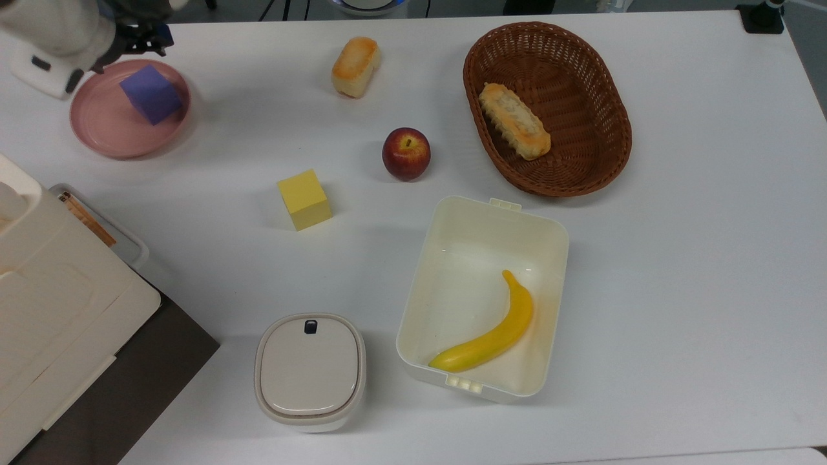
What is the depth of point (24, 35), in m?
0.56
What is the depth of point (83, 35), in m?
0.62
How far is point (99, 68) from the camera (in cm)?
82.9
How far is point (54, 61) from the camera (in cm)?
64.1
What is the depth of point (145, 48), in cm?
78.4
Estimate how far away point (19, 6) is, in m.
0.52
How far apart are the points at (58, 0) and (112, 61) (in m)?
0.18
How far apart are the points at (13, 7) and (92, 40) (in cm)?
12.4
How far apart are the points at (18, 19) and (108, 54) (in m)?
0.18
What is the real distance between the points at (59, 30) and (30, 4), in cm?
5.7
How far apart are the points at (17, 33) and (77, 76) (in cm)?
11.4
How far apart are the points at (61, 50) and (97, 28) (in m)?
0.04
